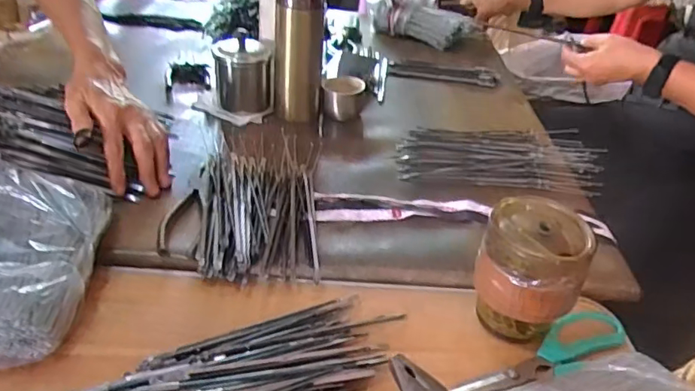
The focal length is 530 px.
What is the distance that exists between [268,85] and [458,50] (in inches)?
17.90

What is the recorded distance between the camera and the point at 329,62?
37.72 inches

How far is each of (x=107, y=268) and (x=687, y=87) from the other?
2.433ft

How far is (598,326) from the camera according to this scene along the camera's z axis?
47.9 centimetres

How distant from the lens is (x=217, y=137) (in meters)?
0.685

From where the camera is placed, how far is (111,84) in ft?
2.021

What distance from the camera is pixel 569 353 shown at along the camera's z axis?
1.470ft

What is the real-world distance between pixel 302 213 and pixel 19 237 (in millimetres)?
264

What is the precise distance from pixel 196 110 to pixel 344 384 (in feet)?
1.646

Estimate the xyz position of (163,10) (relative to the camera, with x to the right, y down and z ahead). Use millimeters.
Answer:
(-420, -423, 1207)

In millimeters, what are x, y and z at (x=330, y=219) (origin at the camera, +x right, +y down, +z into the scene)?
(-18, 27, 575)

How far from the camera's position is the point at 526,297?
421 mm

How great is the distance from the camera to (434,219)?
58.9cm

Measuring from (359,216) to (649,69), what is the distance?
45.9 cm

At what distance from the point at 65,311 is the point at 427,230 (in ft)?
1.155

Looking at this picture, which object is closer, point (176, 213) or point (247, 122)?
point (176, 213)

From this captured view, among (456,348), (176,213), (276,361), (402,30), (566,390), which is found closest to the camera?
(566,390)

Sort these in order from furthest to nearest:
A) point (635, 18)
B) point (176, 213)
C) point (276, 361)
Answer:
point (635, 18), point (176, 213), point (276, 361)

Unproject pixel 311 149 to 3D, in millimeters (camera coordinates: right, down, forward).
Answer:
(-47, -60, 689)

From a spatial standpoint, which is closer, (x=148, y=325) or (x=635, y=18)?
(x=148, y=325)

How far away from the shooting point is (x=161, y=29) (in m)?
1.007

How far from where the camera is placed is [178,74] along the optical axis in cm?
84.5

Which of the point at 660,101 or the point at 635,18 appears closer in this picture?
the point at 660,101
